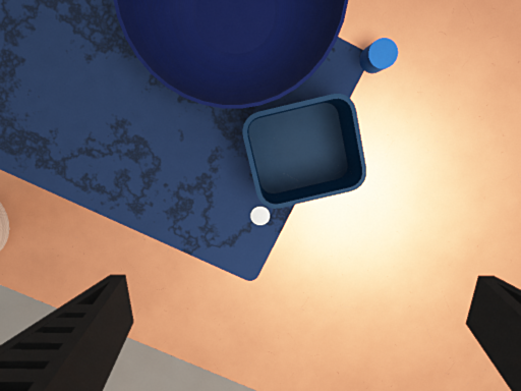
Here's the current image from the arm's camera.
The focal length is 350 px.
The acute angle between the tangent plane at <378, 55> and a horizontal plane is 0 degrees.
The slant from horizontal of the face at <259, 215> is 0 degrees.
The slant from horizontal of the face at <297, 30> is 37 degrees.
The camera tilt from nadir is 11 degrees.
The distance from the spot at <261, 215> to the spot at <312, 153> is 3 inches.
